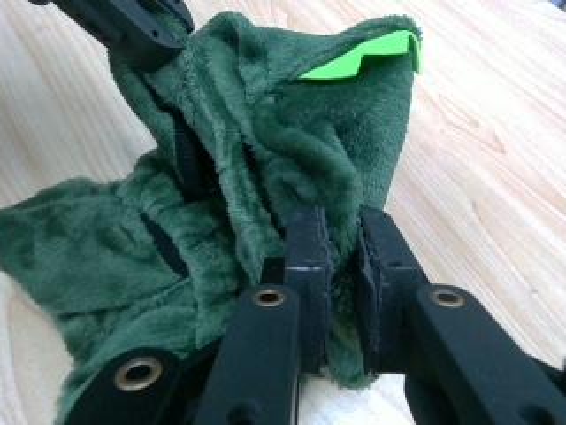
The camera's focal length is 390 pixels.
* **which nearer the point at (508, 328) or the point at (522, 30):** The point at (508, 328)
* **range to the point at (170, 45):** 15.1 centimetres
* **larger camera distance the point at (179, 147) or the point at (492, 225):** The point at (492, 225)
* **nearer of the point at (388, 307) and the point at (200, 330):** The point at (388, 307)
